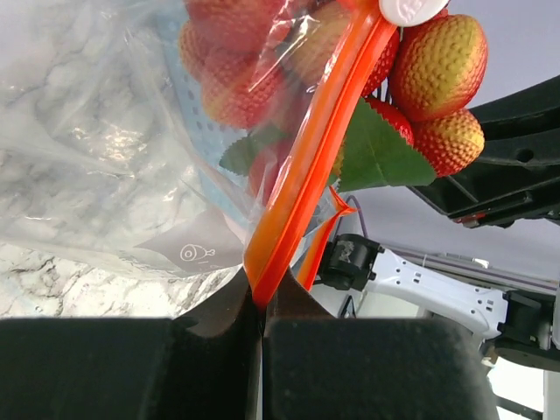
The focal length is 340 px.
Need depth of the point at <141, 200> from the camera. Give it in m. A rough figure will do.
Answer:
0.33
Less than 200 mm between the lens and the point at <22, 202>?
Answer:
No
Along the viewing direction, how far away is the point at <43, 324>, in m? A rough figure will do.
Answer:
0.03
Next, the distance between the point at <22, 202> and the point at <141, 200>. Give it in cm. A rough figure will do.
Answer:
10
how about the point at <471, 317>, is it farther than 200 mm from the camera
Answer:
Yes
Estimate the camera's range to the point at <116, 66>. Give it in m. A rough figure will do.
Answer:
0.28
